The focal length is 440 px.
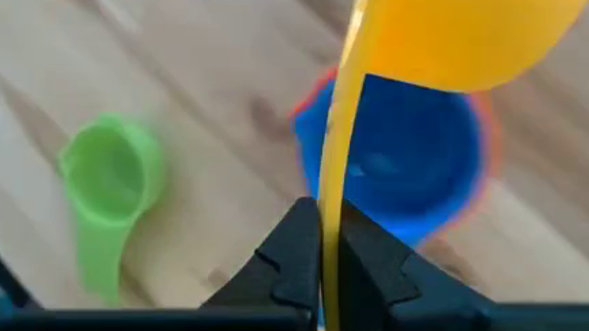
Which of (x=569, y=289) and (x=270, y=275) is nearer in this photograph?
(x=270, y=275)

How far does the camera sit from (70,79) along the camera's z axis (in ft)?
1.014

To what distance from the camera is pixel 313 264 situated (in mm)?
71

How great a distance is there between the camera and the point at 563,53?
0.707ft

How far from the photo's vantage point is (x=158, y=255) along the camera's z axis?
0.313 m

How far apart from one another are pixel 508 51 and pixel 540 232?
0.591 ft

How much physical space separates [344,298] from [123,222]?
0.225 m

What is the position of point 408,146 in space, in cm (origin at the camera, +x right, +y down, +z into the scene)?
(5.6, -1.0, 22.0)

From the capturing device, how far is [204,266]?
30.3cm

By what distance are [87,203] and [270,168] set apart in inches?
4.87

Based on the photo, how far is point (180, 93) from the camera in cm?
28.4

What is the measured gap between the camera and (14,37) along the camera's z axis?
0.318 metres

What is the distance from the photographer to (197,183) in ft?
0.958

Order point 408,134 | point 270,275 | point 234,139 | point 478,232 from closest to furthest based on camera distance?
1. point 270,275
2. point 408,134
3. point 478,232
4. point 234,139

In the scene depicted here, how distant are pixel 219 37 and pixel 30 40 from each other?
15.6 centimetres

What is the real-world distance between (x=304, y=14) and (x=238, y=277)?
0.211m

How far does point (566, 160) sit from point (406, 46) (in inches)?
7.04

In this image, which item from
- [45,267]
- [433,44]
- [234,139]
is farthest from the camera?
[45,267]

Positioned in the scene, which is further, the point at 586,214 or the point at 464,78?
the point at 586,214

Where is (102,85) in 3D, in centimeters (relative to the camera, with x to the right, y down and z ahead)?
(-13.4, -5.6, 30.1)

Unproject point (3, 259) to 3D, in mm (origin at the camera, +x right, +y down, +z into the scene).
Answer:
(-244, 79, 363)

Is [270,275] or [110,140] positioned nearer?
[270,275]

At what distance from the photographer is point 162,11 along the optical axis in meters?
0.276
